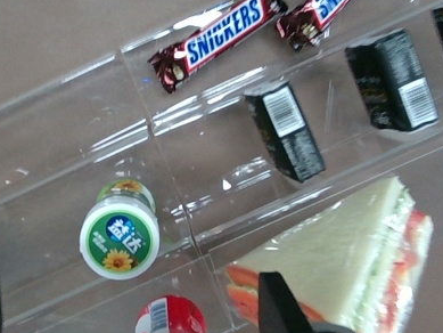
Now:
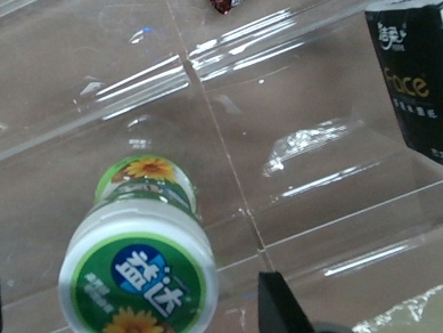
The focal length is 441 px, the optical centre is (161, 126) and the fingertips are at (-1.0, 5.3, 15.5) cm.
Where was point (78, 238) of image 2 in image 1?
[88, 216]
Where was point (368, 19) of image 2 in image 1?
[244, 99]
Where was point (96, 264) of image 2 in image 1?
[98, 226]
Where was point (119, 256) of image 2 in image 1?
[109, 222]
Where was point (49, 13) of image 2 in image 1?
[63, 95]
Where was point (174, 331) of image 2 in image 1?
[138, 261]
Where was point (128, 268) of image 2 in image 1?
[114, 228]
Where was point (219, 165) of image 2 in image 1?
[168, 185]
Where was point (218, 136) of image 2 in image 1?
[170, 169]
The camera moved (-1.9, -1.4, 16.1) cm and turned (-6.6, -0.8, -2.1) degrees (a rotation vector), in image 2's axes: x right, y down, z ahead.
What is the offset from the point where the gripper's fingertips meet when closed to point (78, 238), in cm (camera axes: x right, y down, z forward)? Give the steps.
Same point in image 1: (88, 216)
Lens distortion: small
Corrected for the turn = (88, 216) rotated by (6.6, 0.8, 2.1) degrees = (93, 161)
Shift in y = 161 - 238 = -77 px
Pixels from centre = 161 - 126 = 35 px
Depth = (focal length * move down - pixels from centre * move ahead) / shift = (441 * (-1.4) - 35 * 16.1) / (-77) = (-617.4 - 563.5) / (-77) = -1180.9 / (-77) = 15.3 cm
Right of the camera = (x - centre x) * depth / focal length = (78 - 161) * 15.3 / 441 = -2.9 cm
Down from the camera = (y - centre y) * depth / focal length = (238 - 126) * 15.3 / 441 = 3.9 cm
From the fingertips = (right, down, depth) - fingertips = (-2.9, 3.9, 15.3) - (-1.0, 5.3, 15.5) = (-1.9, -1.4, -0.2) cm
Between the fingers? maybe
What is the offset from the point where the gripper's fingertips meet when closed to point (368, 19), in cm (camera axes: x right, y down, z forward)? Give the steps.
Same point in image 1: (244, 99)
Lens distortion: small
Corrected for the turn = (244, 99) rotated by (6.6, 0.8, 2.1) degrees = (253, 51)
Shift in x = 253 - 368 = -115 px
Pixels from centre = 253 - 161 = 92 px
Depth = (focal length * move right - pixels from centre * move ahead) / shift = (441 * (-1.9) - 92 * 16.1) / (-115) = (-837.9 - 1481.2) / (-115) = -2319.1 / (-115) = 20.2 cm
Right of the camera = (x - centre x) * depth / focal length = (368 - 161) * 20.2 / 441 = 9.5 cm
Down from the camera = (y - centre y) * depth / focal length = (19 - 126) * 20.2 / 441 = -4.9 cm
From the fingertips = (right, down, depth) - fingertips = (9.5, -4.9, 20.2) - (-1.0, 5.3, 15.5) = (10.5, -10.2, 4.7) cm
Between the fingers? no
